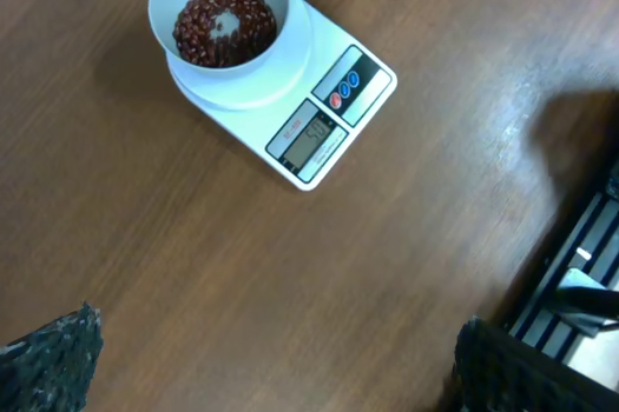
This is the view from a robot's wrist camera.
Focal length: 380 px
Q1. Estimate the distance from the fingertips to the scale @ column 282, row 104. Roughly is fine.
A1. about 0.31 m

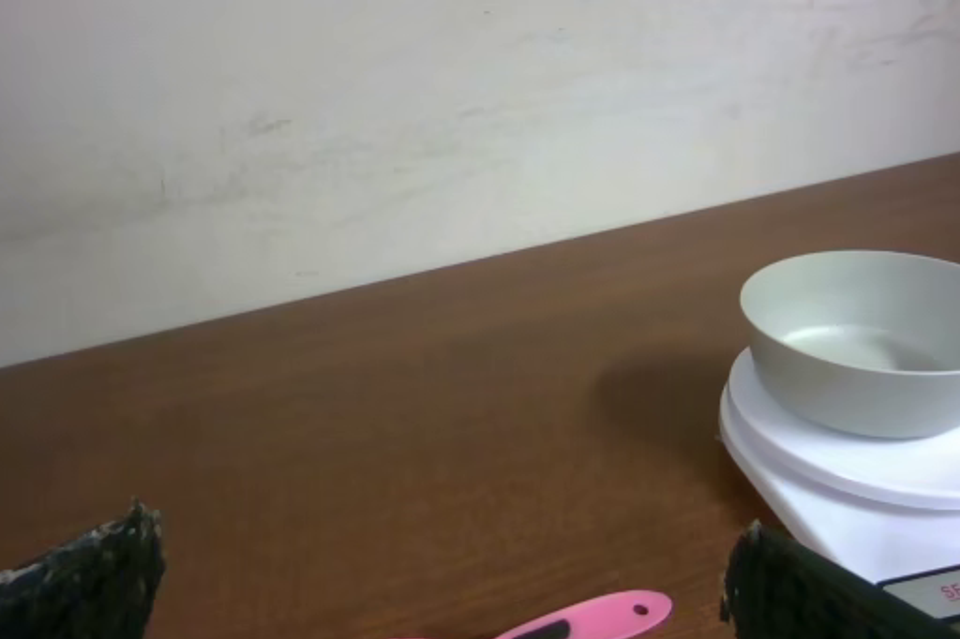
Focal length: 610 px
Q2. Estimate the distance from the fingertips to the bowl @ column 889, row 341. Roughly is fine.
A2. about 0.34 m

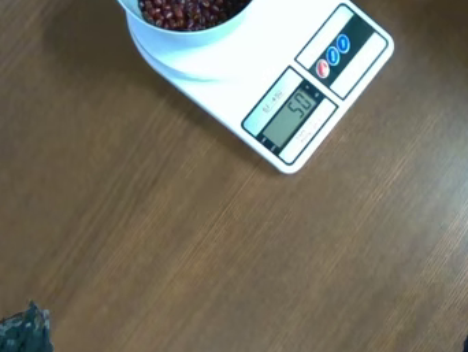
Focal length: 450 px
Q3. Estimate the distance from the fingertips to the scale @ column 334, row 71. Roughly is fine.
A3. about 0.32 m

